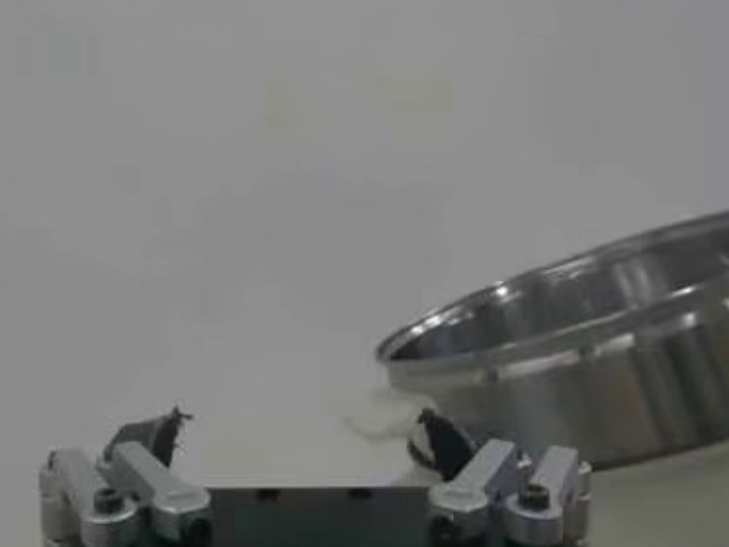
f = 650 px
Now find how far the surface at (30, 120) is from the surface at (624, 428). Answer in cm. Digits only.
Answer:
61.1
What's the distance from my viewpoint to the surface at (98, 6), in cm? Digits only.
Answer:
65.1
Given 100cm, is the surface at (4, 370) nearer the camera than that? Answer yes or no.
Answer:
Yes.
